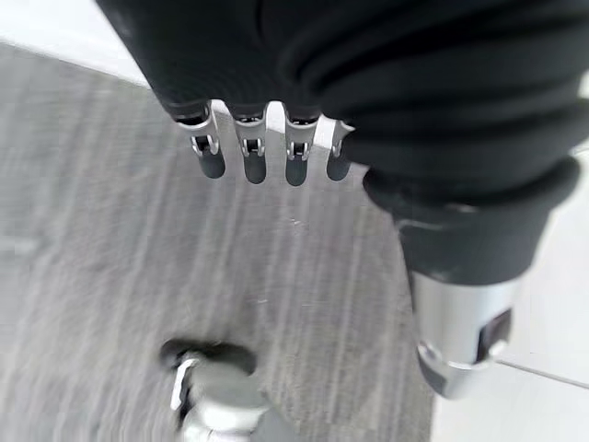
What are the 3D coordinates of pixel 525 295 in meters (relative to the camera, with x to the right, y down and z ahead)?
(0.405, 0.103, 0.519)

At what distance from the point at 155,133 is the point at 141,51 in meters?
0.603

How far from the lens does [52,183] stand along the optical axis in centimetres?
53.4

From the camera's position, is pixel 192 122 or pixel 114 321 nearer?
pixel 192 122

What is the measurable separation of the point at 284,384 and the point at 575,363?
486mm

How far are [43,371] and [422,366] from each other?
68.3 cm

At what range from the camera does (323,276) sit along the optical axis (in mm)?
631

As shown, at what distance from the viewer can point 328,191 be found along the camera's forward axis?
653 mm

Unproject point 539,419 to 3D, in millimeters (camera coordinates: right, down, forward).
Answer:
(375, 285, 448)

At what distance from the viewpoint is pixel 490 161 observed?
0.042 metres

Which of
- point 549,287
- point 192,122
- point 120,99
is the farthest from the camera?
point 120,99

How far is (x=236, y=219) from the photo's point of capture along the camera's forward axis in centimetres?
60.1

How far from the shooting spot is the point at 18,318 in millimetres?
504

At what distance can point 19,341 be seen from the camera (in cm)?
50.1

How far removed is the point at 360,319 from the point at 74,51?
793 mm

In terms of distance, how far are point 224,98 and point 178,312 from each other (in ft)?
1.815

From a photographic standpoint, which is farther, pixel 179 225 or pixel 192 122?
pixel 179 225

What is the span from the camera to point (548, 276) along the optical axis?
0.490 meters

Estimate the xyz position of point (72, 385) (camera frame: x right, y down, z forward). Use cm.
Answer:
(-41.0, 26.4, 51.2)

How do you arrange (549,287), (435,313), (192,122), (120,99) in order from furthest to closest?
(120,99)
(549,287)
(192,122)
(435,313)

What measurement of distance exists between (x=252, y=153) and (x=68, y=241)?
1.755ft

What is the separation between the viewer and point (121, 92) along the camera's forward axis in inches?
22.70
